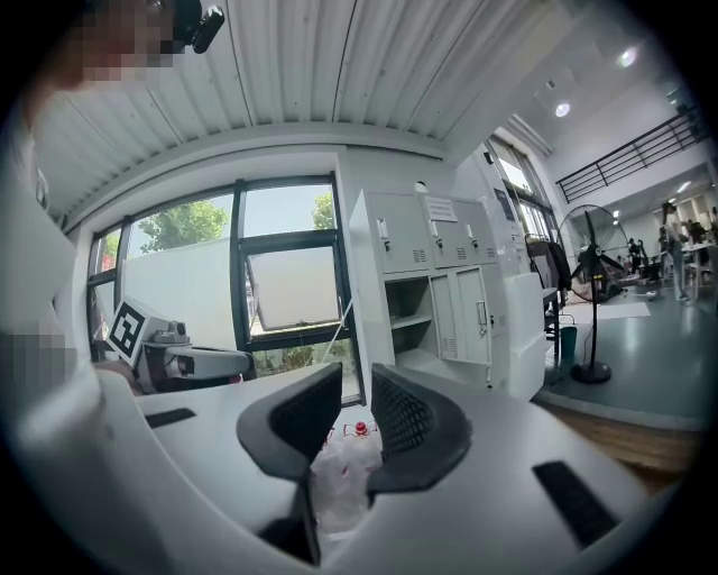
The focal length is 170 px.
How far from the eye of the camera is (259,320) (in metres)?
1.382

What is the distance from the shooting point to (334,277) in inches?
60.79

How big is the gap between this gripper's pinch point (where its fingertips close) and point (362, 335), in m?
1.177

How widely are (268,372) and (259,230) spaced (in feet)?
4.177

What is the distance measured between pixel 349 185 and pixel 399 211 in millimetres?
702

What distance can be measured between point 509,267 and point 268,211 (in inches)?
86.02

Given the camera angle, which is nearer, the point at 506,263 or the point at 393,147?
the point at 506,263

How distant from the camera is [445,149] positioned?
150.0cm

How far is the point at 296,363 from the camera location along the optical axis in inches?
52.69

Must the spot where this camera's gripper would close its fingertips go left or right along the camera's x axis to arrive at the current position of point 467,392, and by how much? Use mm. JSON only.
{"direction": "right", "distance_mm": 58}

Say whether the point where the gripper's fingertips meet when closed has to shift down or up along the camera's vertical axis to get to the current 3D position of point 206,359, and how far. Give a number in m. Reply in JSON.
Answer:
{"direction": "down", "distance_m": 0.035}

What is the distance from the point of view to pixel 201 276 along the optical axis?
3.889 feet

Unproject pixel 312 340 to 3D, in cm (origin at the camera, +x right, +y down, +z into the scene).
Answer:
(-36.3, 47.0, 130.3)

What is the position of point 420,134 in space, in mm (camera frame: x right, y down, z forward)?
(680, -1609, 1426)

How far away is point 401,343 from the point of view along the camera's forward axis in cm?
115.0

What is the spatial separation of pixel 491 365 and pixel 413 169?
5.967 feet

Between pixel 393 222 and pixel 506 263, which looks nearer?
pixel 393 222

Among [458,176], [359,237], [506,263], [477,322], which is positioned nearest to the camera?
[477,322]

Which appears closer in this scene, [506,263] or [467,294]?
[467,294]

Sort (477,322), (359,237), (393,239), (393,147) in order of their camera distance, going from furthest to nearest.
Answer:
(393,147) > (359,237) > (393,239) > (477,322)

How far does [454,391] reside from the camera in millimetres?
66

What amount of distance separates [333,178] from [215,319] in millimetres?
1709

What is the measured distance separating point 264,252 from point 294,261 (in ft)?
0.941

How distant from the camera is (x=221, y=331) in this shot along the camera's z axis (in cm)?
116.1

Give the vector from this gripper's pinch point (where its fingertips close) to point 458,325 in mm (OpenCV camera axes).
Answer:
(464, 140, 584)

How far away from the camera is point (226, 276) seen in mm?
1233

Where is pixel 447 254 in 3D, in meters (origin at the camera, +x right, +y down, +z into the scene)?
(0.482, -0.152, 0.842)
